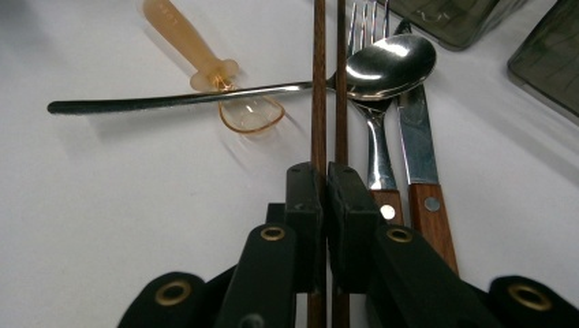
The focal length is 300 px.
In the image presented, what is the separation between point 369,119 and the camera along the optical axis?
14.3 centimetres

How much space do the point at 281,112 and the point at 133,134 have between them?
0.08m

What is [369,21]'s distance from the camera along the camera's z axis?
0.579ft

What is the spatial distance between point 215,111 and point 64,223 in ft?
0.28

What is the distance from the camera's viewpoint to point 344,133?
0.12 m

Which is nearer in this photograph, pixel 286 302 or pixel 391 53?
pixel 286 302

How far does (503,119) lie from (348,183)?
0.11 metres

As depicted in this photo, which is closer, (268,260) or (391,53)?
(268,260)

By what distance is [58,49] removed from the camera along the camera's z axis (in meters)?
0.18

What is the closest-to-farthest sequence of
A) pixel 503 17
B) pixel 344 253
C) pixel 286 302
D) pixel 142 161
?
pixel 286 302, pixel 344 253, pixel 142 161, pixel 503 17

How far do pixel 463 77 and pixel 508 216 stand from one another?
0.252 ft

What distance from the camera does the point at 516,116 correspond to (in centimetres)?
14.4

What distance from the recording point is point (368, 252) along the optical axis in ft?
0.23

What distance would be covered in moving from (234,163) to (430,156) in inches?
3.48

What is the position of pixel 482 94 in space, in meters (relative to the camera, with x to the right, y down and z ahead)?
(0.099, -0.035, 0.151)

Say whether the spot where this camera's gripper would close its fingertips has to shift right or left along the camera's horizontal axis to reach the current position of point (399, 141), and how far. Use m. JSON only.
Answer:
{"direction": "right", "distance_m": 0.043}

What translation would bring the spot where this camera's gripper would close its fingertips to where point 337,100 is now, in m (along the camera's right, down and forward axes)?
(0.014, -0.036, 0.028)

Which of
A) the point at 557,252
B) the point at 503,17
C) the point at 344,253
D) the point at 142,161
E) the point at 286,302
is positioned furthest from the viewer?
the point at 503,17

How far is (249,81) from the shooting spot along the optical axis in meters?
0.16

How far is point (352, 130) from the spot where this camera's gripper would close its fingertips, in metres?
0.04

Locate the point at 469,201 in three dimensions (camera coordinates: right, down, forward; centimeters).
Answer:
(7.7, 1.6, 12.6)

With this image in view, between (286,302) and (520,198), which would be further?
(520,198)

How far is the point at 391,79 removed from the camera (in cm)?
14.1

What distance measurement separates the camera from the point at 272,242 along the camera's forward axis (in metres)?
0.06

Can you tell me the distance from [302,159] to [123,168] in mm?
85

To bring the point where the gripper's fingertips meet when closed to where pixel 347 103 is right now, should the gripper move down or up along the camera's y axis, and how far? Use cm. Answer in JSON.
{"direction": "up", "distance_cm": 3.7}

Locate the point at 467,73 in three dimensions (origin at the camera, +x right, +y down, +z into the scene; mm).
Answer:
(96, -49, 159)
